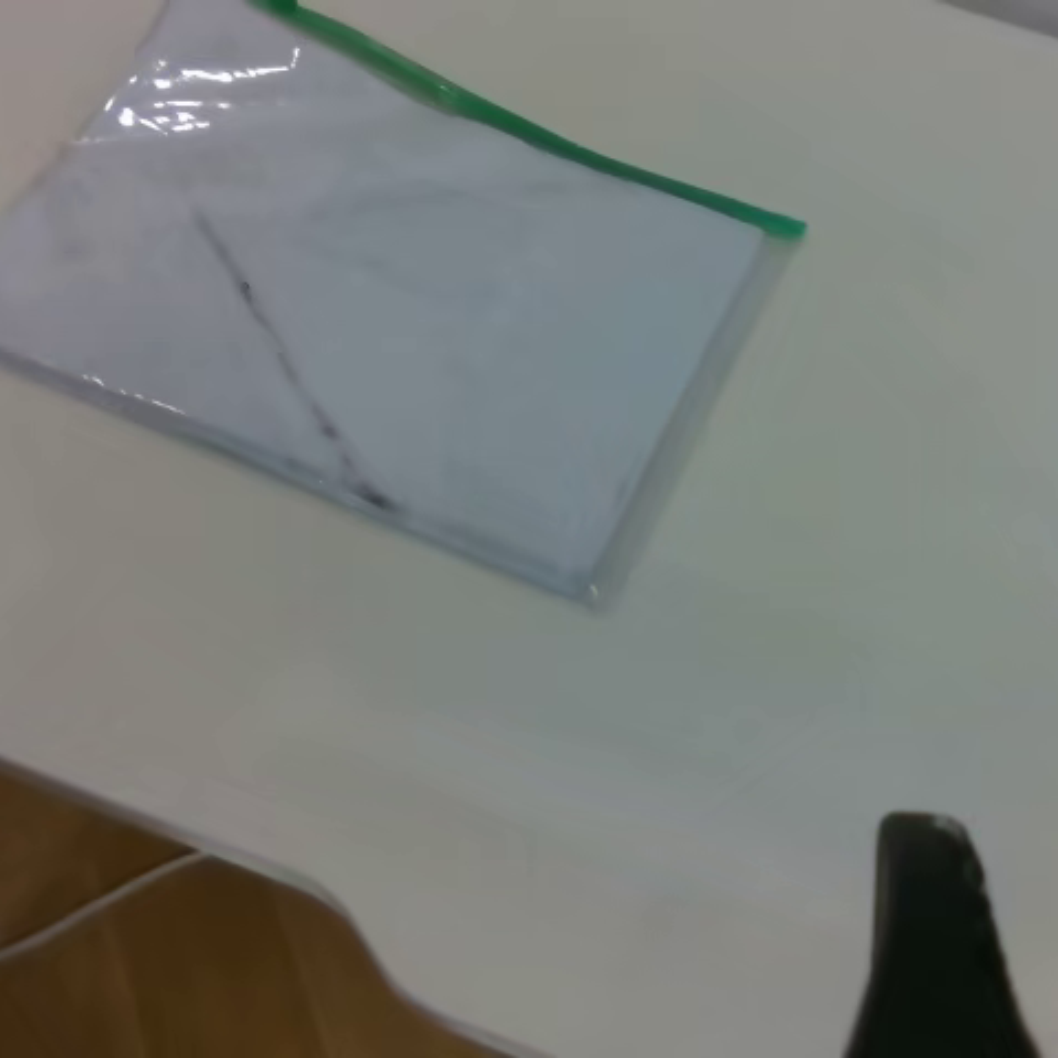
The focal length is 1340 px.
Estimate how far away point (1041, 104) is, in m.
0.71
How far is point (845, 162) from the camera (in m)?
0.68
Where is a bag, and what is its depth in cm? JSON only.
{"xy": [411, 329], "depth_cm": 59.2}
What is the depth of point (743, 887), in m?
0.48
